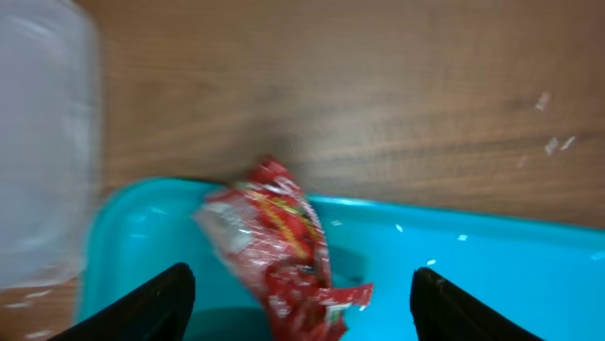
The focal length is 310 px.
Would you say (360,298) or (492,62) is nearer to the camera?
(360,298)

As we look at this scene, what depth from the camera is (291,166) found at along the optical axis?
0.21 meters

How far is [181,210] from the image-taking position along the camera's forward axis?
20.8cm

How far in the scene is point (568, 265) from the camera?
217 millimetres

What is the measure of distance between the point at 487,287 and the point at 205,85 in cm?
24.3

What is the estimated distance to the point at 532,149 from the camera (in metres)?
0.22

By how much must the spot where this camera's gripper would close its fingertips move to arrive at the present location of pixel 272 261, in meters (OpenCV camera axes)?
(-0.018, 0.021, 0.091)

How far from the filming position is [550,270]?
0.22 metres

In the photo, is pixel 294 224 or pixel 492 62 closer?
pixel 294 224

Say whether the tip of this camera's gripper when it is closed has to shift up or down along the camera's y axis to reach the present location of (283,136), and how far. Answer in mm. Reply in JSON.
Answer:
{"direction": "up", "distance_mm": 58}

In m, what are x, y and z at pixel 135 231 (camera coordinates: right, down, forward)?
(-0.114, 0.041, 0.207)

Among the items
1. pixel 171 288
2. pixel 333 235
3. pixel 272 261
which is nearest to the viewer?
pixel 171 288

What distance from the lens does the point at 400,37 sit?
0.22 meters

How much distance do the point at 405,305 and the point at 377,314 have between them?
0.066ft

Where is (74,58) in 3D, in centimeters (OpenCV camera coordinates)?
(-15.4, -7.6, 20.3)

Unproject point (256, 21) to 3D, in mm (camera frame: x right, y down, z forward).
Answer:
(-33, -106, 216)

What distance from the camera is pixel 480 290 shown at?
214 mm

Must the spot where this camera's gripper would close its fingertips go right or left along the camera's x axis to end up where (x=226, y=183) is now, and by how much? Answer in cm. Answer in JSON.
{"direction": "left", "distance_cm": 5.3}

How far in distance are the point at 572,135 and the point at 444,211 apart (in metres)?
0.12

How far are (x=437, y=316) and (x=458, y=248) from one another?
0.16m

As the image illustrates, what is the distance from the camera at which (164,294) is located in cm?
7.6

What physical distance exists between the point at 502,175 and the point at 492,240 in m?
0.05

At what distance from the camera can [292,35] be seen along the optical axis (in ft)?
0.71

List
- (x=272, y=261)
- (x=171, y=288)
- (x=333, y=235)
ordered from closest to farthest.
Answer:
(x=171, y=288), (x=272, y=261), (x=333, y=235)

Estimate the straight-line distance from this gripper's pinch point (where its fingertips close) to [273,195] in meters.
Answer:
0.09

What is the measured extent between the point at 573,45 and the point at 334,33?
0.17 m
